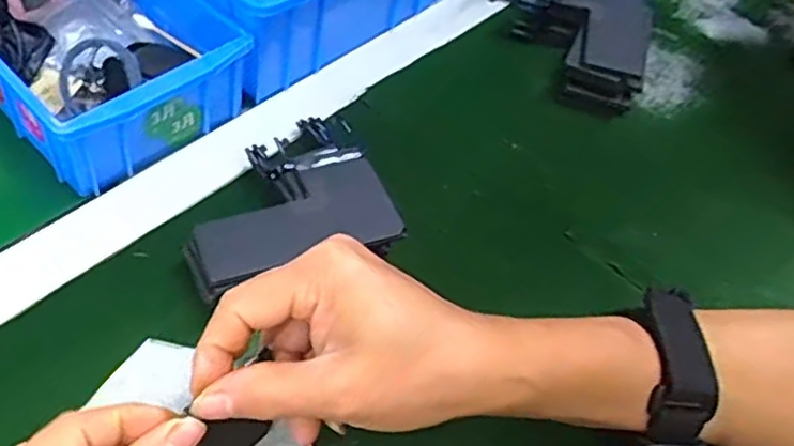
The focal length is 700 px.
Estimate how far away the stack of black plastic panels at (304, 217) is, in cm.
40.6
